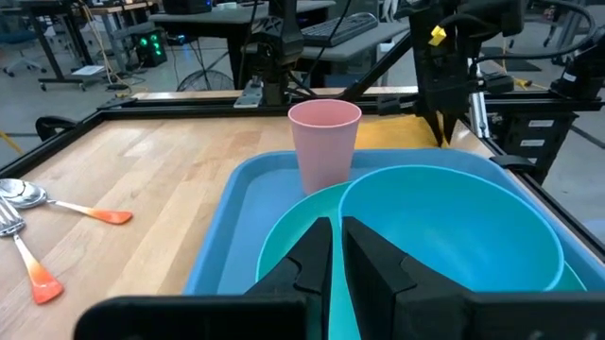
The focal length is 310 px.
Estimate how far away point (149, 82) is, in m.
3.702
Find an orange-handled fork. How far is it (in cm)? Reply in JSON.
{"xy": [47, 288], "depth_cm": 28.3}
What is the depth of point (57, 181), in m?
0.445
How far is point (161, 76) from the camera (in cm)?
394.2
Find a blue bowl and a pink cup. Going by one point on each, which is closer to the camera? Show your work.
Blue bowl: pixel (446, 215), depth ≈ 27.4 cm
Pink cup: pixel (324, 118), depth ≈ 37.8 cm
Comparison: 27.4 < 37.8
Closer: blue bowl
